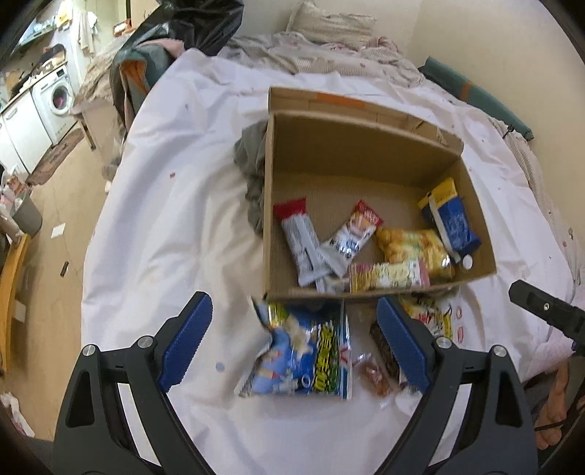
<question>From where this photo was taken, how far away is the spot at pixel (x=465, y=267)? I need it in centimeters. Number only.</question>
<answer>25.0</answer>
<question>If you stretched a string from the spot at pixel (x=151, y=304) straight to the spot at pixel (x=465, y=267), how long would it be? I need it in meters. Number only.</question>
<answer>0.407</answer>
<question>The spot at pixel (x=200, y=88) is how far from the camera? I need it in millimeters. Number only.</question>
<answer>393</answer>
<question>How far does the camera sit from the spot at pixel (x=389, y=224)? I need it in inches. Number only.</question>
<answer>11.9</answer>
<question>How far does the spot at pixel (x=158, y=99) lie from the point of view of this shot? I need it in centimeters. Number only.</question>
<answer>31.6</answer>
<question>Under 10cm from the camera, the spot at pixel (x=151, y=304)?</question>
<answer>No.</answer>
